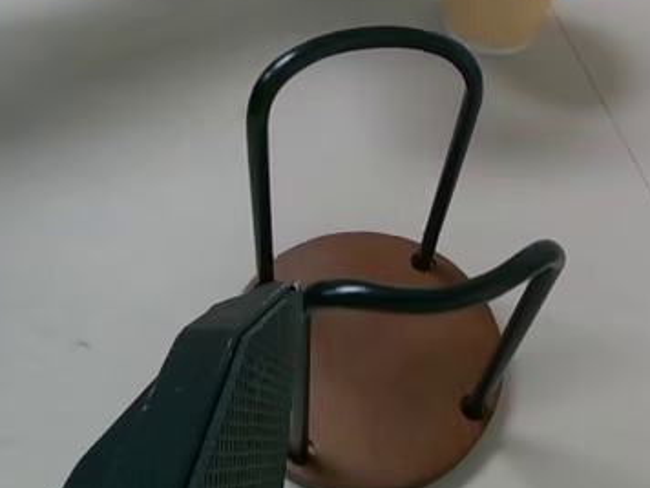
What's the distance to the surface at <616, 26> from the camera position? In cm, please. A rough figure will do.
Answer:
Looks like 39 cm.
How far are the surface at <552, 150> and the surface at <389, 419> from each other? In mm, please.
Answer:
About 162 mm apart.
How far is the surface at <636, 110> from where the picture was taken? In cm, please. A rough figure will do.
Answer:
Its depth is about 36 cm.
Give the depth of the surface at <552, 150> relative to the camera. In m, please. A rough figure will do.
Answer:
I'd say 0.34 m.
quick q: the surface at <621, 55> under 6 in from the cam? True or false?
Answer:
false
